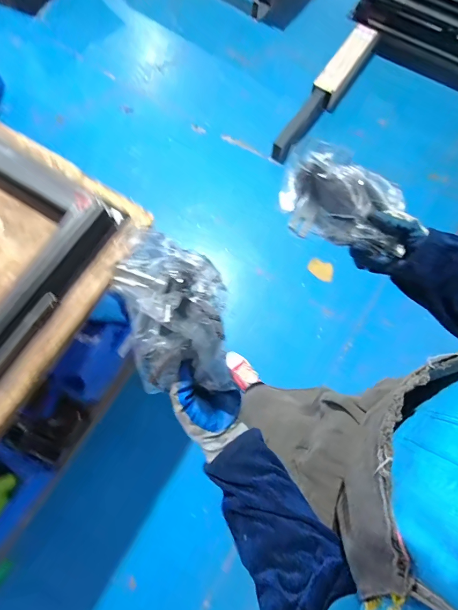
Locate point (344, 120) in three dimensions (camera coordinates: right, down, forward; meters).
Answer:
(0.570, -0.911, 1.621)

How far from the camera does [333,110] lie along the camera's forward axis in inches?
62.65

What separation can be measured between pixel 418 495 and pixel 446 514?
0.071 ft

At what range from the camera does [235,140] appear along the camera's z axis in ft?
5.547

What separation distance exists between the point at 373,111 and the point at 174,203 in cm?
107.8

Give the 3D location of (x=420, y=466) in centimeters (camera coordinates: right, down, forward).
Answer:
(13.0, 11.0, 22.3)

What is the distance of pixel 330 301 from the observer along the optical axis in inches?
56.18

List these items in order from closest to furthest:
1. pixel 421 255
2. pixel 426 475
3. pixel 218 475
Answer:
pixel 426 475
pixel 218 475
pixel 421 255

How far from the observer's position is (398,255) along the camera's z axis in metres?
0.427

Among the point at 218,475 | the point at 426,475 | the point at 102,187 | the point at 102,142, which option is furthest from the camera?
the point at 102,142

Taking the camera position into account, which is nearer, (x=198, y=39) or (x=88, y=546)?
(x=88, y=546)

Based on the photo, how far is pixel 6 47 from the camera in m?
1.630

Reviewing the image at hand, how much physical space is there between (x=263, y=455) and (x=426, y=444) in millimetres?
194

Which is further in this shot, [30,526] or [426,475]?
[30,526]

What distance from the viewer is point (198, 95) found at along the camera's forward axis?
1773 millimetres

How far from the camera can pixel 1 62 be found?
161.4 cm

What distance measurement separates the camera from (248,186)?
1.654 m

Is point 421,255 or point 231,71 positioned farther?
point 231,71

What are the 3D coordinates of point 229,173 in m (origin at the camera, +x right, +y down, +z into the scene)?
(0.001, -0.664, 1.657)

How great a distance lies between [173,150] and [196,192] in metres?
0.229

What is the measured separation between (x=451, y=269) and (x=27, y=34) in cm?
228.4

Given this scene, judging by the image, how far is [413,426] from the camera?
25.7cm

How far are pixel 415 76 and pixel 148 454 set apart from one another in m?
2.427
